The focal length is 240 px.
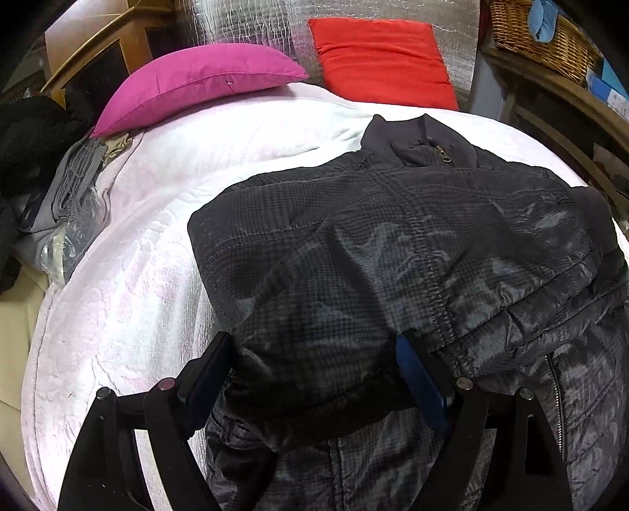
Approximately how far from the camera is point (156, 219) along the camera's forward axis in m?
0.271

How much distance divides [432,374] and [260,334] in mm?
74

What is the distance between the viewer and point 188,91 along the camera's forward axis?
0.274 m

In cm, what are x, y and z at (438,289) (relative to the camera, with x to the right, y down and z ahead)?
(6.2, 1.0, 10.9)

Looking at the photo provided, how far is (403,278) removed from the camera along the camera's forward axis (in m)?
0.115

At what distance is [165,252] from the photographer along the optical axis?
22.6cm

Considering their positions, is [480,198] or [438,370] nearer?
[438,370]

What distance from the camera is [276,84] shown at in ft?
0.997

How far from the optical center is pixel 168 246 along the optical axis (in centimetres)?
23.2

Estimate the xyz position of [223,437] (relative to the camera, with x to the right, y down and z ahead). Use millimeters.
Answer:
(-49, 92, 102)

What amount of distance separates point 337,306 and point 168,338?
14.7cm

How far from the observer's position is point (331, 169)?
237mm

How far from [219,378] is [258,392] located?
20 mm

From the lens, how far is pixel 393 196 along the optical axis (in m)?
0.146

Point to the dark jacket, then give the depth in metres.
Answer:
(393, 244), 0.123 metres

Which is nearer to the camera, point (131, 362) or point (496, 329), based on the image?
point (496, 329)

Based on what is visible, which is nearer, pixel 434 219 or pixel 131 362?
pixel 434 219

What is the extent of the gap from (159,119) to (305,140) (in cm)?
28.1
